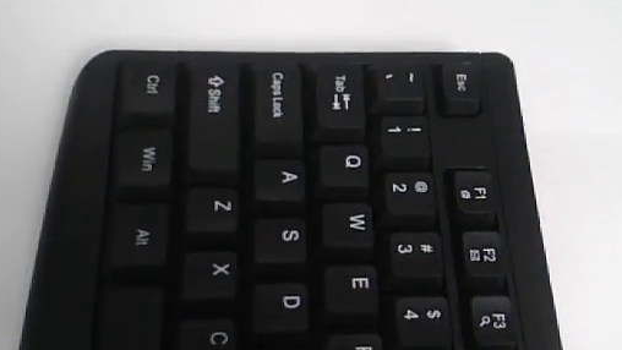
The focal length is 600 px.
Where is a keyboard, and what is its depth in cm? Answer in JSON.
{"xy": [258, 212], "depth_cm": 17.3}
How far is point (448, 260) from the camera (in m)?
0.171
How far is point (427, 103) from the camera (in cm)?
19.0
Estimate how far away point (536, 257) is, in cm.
17.4
